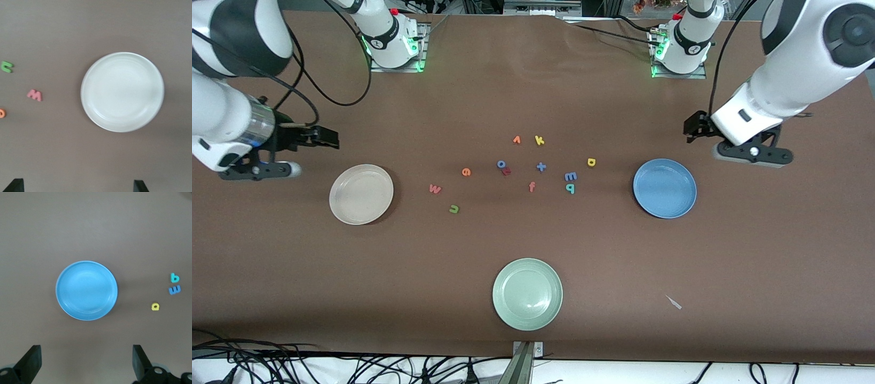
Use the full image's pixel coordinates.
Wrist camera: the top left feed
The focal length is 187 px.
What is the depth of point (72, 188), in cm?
59.1
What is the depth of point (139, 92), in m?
0.469
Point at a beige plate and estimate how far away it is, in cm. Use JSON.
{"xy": [122, 91], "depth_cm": 47.1}
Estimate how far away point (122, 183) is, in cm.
57.7
